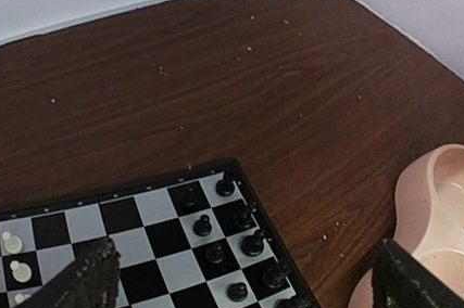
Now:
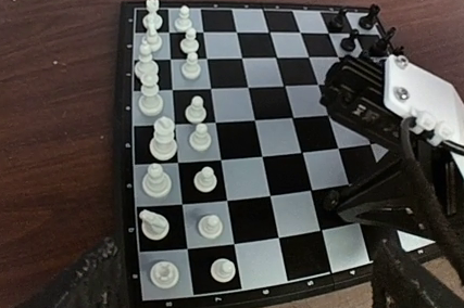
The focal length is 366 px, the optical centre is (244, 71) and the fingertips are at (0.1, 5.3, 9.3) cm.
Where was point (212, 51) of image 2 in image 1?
[47, 274]
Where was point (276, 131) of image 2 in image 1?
out of view
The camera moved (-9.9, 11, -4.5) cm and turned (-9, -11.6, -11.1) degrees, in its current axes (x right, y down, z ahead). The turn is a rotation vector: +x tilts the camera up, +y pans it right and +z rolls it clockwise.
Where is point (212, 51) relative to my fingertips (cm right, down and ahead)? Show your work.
Same point in image 1: (47, 274)
Lens distortion: too large to triangulate
Estimated depth ≈ 32.3 cm
Right of the camera = (x - centre x) * depth / focal length = (212 - 244) * 32.3 / 366 = -2.8 cm
Down from the camera = (y - centre y) * depth / focal length = (51 - 71) * 32.3 / 366 = -1.8 cm
Offset = (right, down, depth) - fingertips = (-2.8, -1.8, 32.3) - (0.1, 5.3, 9.3) = (-2.9, -7.1, 23.0) cm
Between the fingers? no
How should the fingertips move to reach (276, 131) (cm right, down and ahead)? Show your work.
Same point in image 1: out of view, so can't triangulate
Estimated depth ≈ 28.5 cm
Right of the camera = (x - centre x) * depth / focal length = (276 - 244) * 28.5 / 366 = 2.5 cm
Down from the camera = (y - centre y) * depth / focal length = (131 - 71) * 28.5 / 366 = 4.7 cm
Offset = (right, down, depth) - fingertips = (2.5, 4.7, 28.5) - (0.1, 5.3, 9.3) = (2.4, -0.6, 19.2) cm
Between the fingers? no
